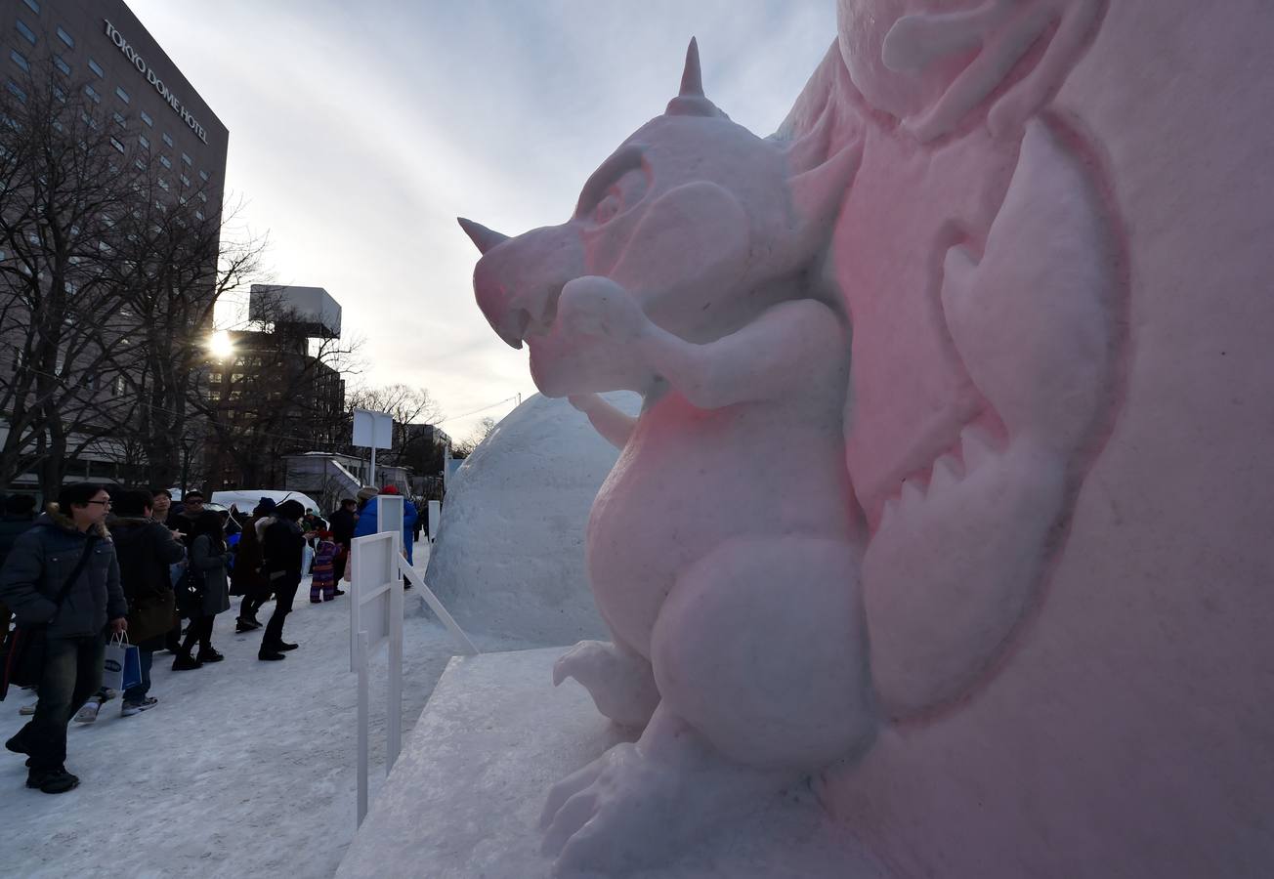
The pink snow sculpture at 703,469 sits 223 centimeters from the camera.
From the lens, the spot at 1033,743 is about 156 centimeters away.
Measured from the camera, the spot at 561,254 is 262 centimeters away.
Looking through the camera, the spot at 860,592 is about 194 centimeters away.
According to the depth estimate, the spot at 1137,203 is 140 centimeters from the camera.
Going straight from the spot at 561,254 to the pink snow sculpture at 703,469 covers 92 centimeters.
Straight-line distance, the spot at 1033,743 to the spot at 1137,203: 105 centimeters.
